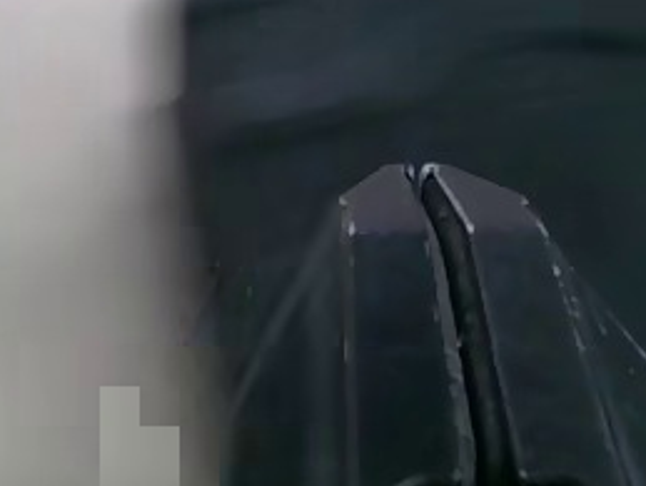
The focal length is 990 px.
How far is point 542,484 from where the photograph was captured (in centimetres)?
6.0

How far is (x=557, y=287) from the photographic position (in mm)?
70

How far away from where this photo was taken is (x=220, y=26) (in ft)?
0.857

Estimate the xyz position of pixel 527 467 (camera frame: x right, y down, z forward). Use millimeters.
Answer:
(12, 13, 60)

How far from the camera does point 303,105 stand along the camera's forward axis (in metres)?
0.234

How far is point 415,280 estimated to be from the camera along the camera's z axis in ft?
0.232

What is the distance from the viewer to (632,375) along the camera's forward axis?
0.218 feet

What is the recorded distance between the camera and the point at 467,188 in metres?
0.081

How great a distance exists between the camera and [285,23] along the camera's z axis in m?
0.260

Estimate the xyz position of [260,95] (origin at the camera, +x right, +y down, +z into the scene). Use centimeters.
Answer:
(-1.5, -3.5, 23.7)

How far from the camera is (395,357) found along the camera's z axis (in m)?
0.065
